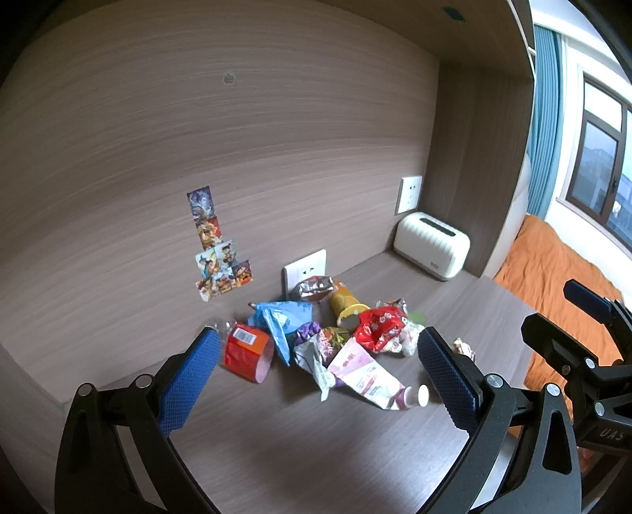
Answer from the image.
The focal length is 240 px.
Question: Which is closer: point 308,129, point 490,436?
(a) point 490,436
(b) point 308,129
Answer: (a)

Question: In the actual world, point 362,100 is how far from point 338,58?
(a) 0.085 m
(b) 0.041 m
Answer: (a)

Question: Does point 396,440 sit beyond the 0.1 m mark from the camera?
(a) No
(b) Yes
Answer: (b)

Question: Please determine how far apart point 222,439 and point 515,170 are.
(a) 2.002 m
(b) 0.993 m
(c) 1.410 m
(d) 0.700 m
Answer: (d)

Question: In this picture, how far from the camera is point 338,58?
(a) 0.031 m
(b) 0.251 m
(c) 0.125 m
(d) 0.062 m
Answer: (b)

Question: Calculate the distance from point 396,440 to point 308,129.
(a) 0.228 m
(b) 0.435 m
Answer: (b)

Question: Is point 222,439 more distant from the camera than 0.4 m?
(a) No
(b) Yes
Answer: (a)

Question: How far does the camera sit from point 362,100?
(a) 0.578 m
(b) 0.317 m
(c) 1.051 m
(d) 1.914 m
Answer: (b)

